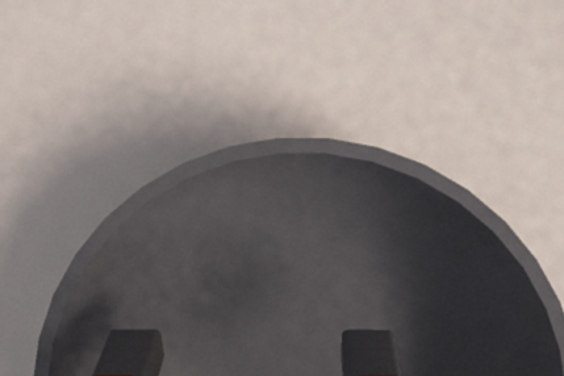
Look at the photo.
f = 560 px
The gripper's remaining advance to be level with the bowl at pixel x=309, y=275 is 29 mm.
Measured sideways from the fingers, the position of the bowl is 12 mm to the right.
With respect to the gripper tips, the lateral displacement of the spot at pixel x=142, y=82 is 31 mm to the left.
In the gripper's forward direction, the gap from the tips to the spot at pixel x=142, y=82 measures 52 mm.
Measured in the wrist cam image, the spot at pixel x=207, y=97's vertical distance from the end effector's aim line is 33 mm up.
